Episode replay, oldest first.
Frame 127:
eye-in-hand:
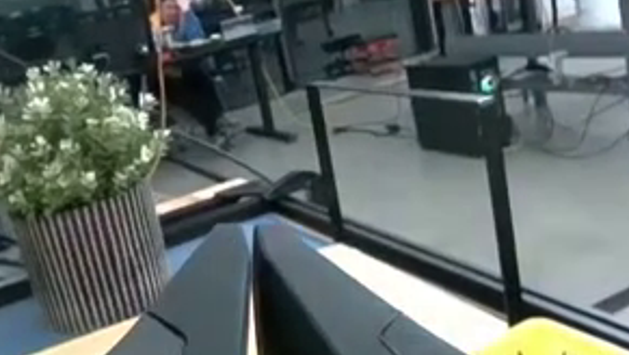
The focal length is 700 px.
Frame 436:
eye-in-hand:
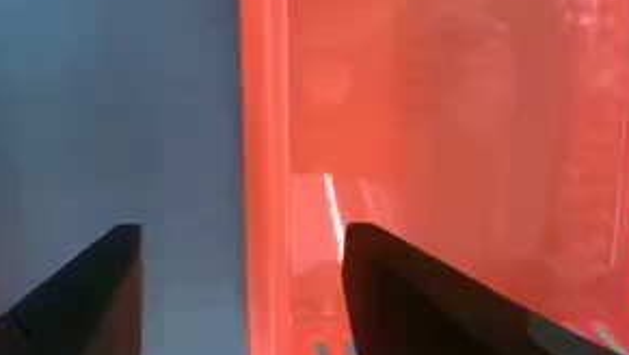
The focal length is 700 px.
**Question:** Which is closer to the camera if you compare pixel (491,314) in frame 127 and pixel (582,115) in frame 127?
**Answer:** pixel (491,314) in frame 127

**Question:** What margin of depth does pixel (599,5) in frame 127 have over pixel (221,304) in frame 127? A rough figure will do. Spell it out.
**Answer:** three hundred ninety-two centimetres

